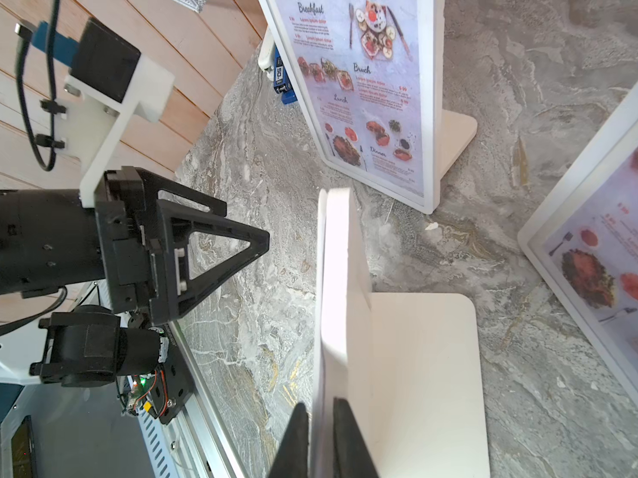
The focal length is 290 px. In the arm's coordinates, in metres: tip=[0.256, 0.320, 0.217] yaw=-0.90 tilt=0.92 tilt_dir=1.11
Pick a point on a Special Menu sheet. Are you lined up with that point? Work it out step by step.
Special Menu sheet: pixel (353, 41)
Spot straight below the gripper: (325, 418)
Offset right in the image ≈ -0.005 m (as if seen from straight overhead; perspective puts the point's pixel right of the landing spot)
Offset up in the image ≈ 0.221 m
Image right, in the arm's axes = (cos(yaw), sin(yaw)) = (cos(-0.90), sin(-0.90)) = (0.622, -0.783)
Image up, in the arm's axes = (-sin(yaw), cos(yaw)) = (0.783, 0.622)
Move = offset right × image right + offset up × image up = -0.005 × (0.622, -0.783) + 0.221 × (0.783, 0.622) = (0.170, 0.141) m
Goal = tip + move = (0.256, 0.320) + (0.170, 0.141) = (0.426, 0.461) m
Distance to move = √(0.170² + 0.141²) = 0.221 m
Lined up (within 0.02 m)? 0.221 ≥ 0.02, so no
